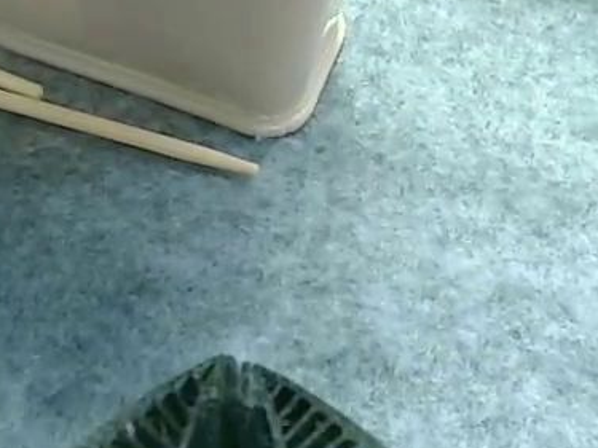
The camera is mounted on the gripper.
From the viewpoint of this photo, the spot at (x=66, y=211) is 20.4 centimeters away.
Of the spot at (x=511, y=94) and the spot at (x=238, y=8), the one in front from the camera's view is the spot at (x=238, y=8).
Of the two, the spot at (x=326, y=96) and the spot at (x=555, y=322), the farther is the spot at (x=326, y=96).
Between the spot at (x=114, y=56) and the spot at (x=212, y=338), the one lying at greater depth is the spot at (x=114, y=56).
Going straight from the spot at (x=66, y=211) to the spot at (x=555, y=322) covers 14.6 centimeters.
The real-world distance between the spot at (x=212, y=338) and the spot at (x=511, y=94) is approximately 14.6 centimeters.
